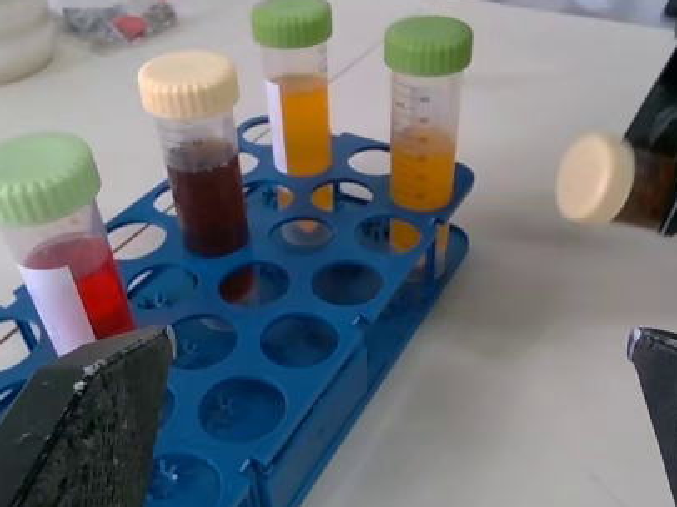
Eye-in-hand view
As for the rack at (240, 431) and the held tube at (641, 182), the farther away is the held tube.
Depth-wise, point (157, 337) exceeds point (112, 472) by 21 millimeters.
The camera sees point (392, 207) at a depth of 297 millimeters.
